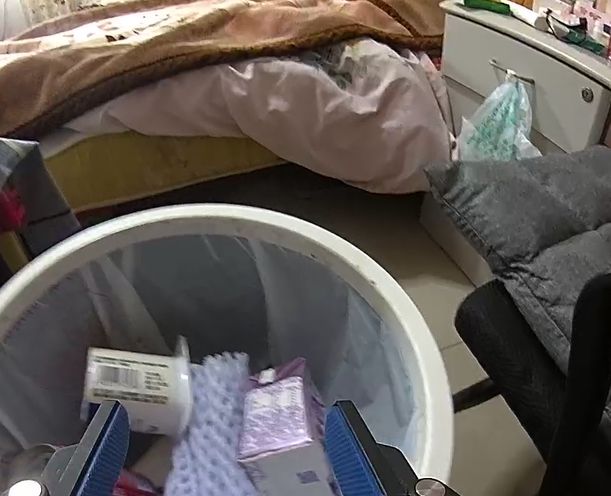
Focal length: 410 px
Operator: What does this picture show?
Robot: It shows a gripper above a lined bin with some discarded items in it, in a bedroom with a bed, a cabinet and a chair.
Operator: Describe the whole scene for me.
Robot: A gripper reaches over a round white bin with a liner, which holds a small white container, a purple foam net and a purple and white box. Behind it is a bed with a pink cover and a brown-edged blanket. On the right are a dark chair with a grey cushion and a pale drawer cabinet with a plastic bag hanging from its handle.
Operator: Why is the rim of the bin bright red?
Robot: The rim of the bin is white, not red.
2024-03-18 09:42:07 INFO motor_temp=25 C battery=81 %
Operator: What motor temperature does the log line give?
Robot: 25 C
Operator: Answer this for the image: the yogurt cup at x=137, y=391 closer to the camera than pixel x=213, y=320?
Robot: Yes.
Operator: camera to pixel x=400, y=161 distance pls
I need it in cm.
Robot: 79
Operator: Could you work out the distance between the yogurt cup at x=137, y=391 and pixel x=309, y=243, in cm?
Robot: 13
